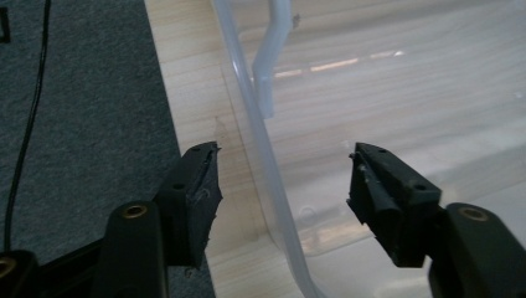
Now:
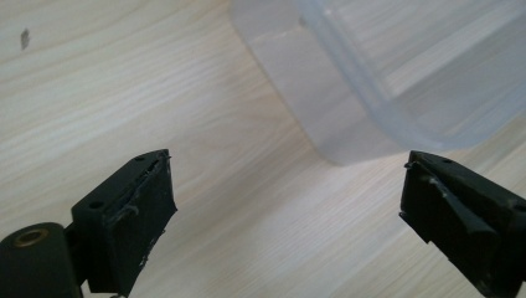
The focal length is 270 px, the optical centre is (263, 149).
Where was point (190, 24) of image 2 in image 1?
[431, 42]
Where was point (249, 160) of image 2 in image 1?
[467, 183]
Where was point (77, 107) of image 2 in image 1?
[330, 92]
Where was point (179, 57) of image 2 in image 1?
[418, 70]
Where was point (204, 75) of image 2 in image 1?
[437, 92]
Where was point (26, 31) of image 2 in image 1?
[298, 15]
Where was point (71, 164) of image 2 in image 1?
[319, 142]
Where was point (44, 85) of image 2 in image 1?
[306, 65]
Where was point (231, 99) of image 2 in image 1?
[458, 121]
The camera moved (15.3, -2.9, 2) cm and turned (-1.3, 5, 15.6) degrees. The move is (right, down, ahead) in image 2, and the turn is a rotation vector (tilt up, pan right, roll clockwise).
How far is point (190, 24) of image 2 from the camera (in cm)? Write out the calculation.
Match in image 1: (431, 42)
Lens distortion: small
With the camera's turn undone = (431, 42) rotated by (1.3, -5, -15.6) degrees = (368, 3)
Disparity in x = 368 - 190 = 178 px
Pixels from centre = 368 - 263 = 105 px
Depth = (focal length × move right - pixels from centre × move ahead) / disparity = (270 × 15.3 - 105 × 2) / 178 = (4131 - 210) / 178 = 3921 / 178 = 22.0 cm
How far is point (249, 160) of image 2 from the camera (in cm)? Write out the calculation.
Match in image 1: (467, 183)
Lens distortion: small
With the camera's turn undone = (467, 183) rotated by (1.3, -5, -15.6) degrees = (433, 125)
Disparity in x = 433 - 249 = 184 px
Pixels from centre = 433 - 263 = 170 px
Depth = (focal length × move right - pixels from centre × move ahead) / disparity = (270 × 15.3 - 170 × 2) / 184 = (4131 - 340) / 184 = 3791 / 184 = 20.6 cm
